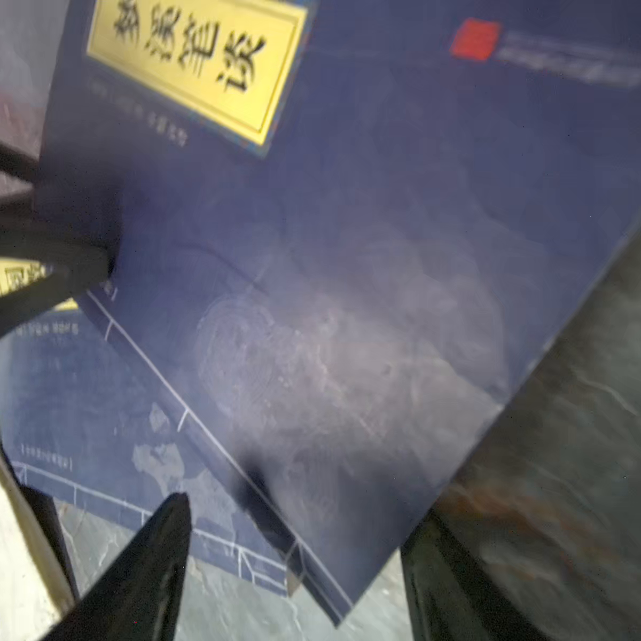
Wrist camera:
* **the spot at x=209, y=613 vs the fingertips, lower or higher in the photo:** Lower.
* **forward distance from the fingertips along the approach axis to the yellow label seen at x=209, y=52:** 62 mm.
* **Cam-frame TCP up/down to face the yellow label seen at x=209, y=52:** Up.
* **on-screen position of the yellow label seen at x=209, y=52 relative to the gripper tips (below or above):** Above.
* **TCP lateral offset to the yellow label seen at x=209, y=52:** Left by 22 mm.
